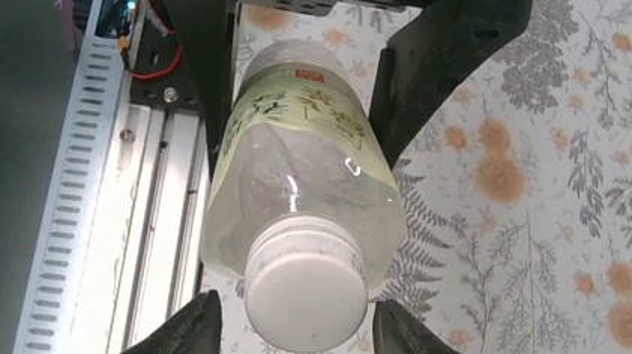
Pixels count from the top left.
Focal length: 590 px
**With two side-by-side cameras at this spot, which would have the smaller pixel offset between views: the white cap at (305, 282) or the yellow-green label at (288, 95)?**
the yellow-green label

**Picture a shutter sliding up over the image from the bottom. Which gets covered first: the yellow-green label at (288, 95) or the white cap at (305, 282)?**
the white cap

